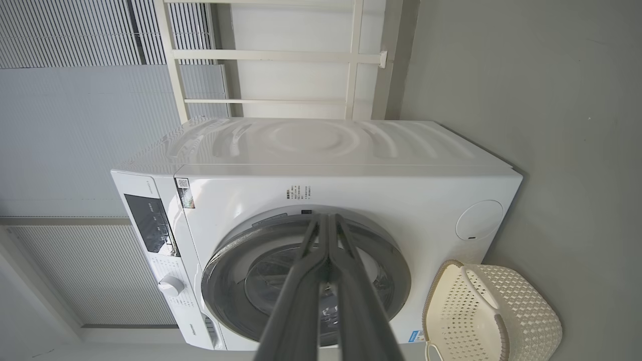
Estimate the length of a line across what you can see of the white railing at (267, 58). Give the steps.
Real size ≈ 93.2 cm
Edges: (166, 61), (386, 56)
Size in the image = √((386 − 166)² + (61 − 56)²) = 220 px
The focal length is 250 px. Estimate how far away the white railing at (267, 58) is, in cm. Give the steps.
Depth = focal length × real size ÷ size in the image = 250 × 93.2 ÷ 220 = 105.9 cm
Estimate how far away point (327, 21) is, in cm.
107.4
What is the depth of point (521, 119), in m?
0.505
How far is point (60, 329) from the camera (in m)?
1.861
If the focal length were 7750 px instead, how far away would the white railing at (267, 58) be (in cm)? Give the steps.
Depth = focal length × real size ÷ size in the image = 7750 × 93.2 ÷ 220 = 3283.2 cm
